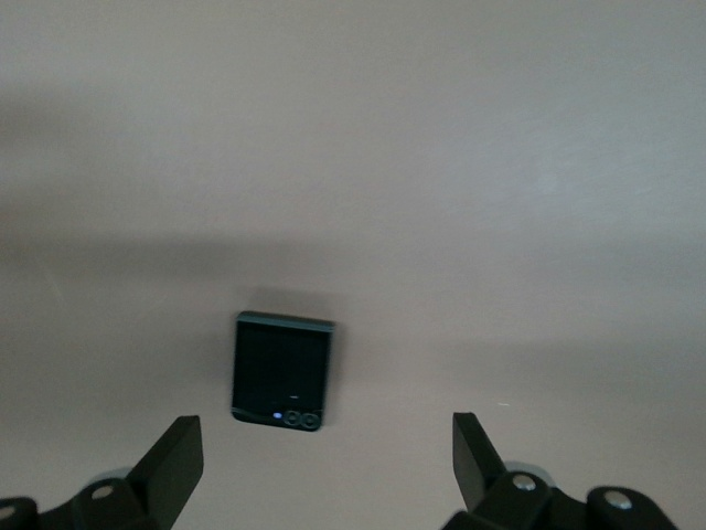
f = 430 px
(1) How far must I translate sideways so my jaws align with the black phone?
A) right by 4.1 centimeters
B) left by 4.1 centimeters
Solution: B)
(2) What's the approach-axis offset to the black phone from the fingertips?
A) 29.8 centimeters
B) 3.5 centimeters
C) 7.2 centimeters
D) 14.6 centimeters
Solution: D)
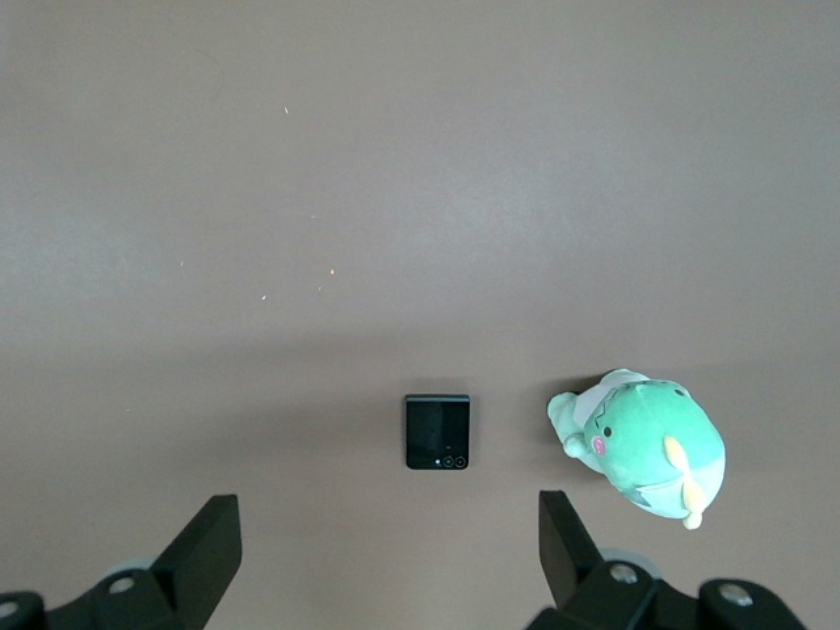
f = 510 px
(3) How far must I translate sideways so my jaws align with the green plush toy?
A) right by 18.1 centimeters
B) left by 18.1 centimeters
Solution: A)
(4) What's the approach-axis offset to the black phone from the fingertips?
A) 39.0 centimeters
B) 62.9 centimeters
Solution: A)
